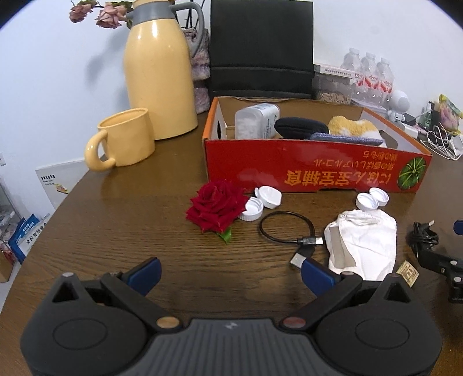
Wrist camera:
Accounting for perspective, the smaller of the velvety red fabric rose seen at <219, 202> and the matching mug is the velvety red fabric rose.
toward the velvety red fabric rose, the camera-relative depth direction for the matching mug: closer
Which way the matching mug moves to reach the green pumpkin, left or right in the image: right.
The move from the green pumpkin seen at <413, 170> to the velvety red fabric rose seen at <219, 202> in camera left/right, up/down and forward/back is 27.2 centimetres to the left, 5.0 centimetres down and 2.6 centimetres back.
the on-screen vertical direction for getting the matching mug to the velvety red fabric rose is down
